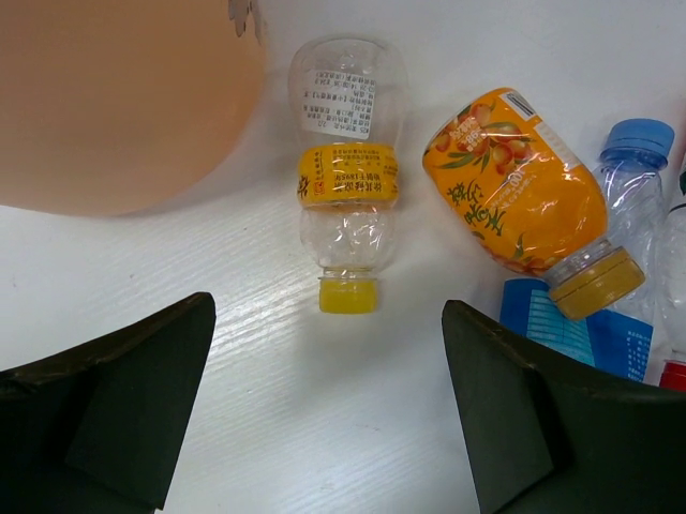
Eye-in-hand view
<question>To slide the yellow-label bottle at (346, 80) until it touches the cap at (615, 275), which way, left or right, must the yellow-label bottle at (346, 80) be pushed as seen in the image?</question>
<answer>Right.</answer>
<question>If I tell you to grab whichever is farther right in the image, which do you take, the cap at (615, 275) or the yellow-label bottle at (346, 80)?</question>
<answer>The cap.</answer>
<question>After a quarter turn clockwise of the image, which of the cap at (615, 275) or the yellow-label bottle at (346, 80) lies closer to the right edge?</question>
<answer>The yellow-label bottle.</answer>
